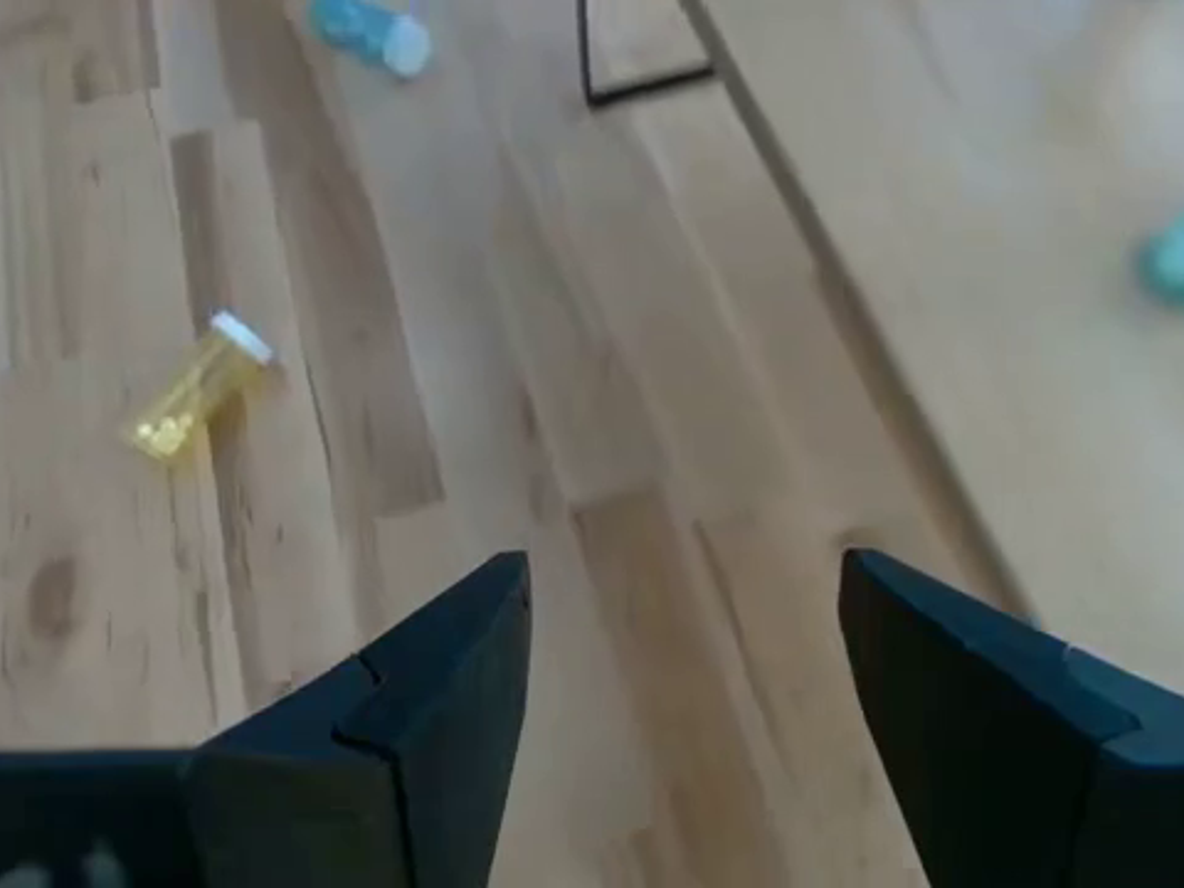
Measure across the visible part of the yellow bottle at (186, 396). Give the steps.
Physical size ~ 6.5 cm
Edge pixels: (138, 445), (251, 331)
Apparent size = sqrt((251 - 138)**2 + (445 - 331)**2) = 161 px
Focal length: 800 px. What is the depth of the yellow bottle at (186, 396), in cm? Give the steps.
Depth = focal length * physical size / apparent size = 800 * 6.5 / 161 = 32.3 cm
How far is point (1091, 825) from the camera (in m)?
0.058
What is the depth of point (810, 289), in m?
0.357
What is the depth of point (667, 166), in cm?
38.5
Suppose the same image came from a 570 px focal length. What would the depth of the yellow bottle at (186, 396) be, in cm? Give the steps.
Depth = focal length * physical size / apparent size = 570 * 6.5 / 161 = 23.0 cm
